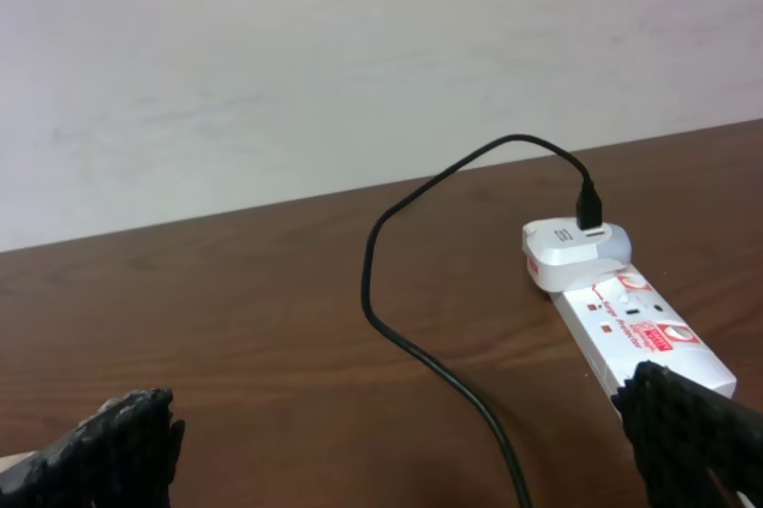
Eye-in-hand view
- fingertips to the white adapter at [575, 256]: 270 mm
